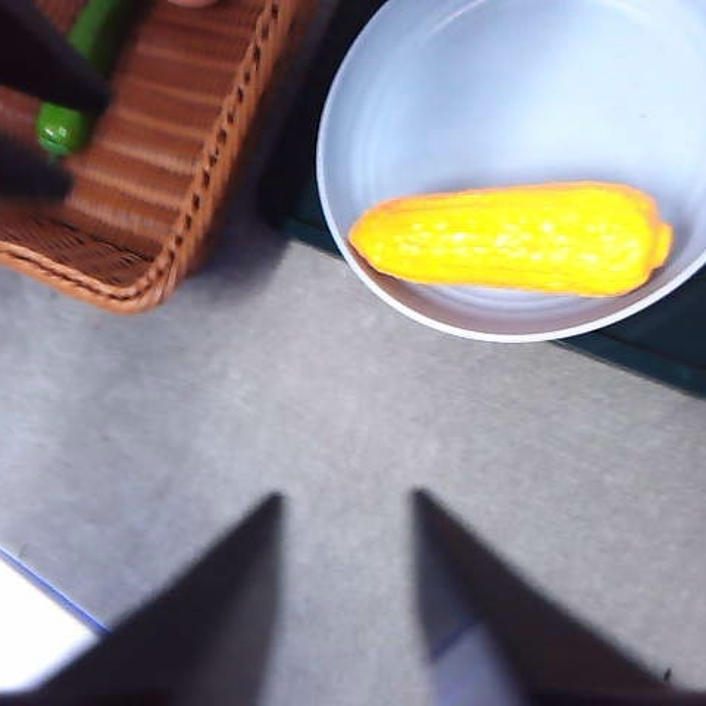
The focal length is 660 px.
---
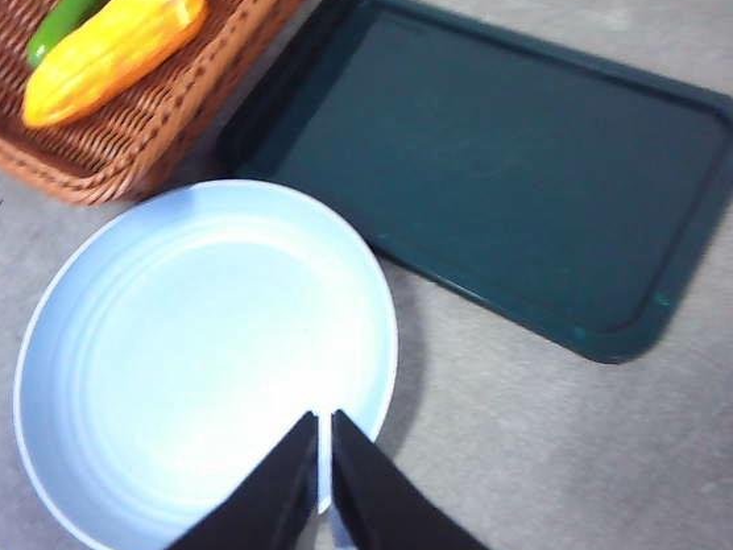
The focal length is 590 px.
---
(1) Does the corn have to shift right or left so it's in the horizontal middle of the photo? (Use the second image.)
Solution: right
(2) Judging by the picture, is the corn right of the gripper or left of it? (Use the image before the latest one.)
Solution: right
